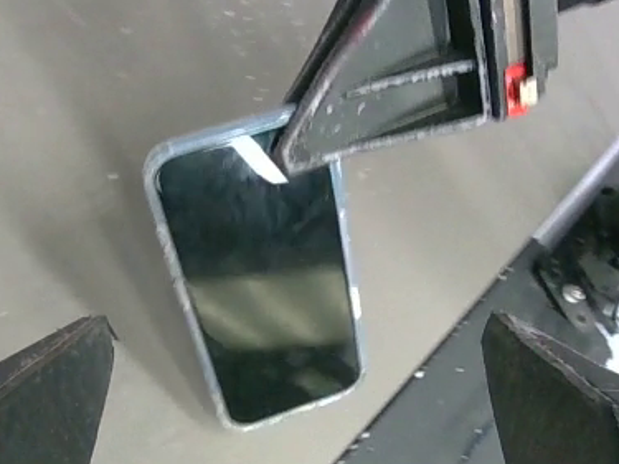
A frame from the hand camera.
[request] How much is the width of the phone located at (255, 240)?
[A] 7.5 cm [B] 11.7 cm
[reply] [A]
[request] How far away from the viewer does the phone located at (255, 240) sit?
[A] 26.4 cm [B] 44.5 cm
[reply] [A]
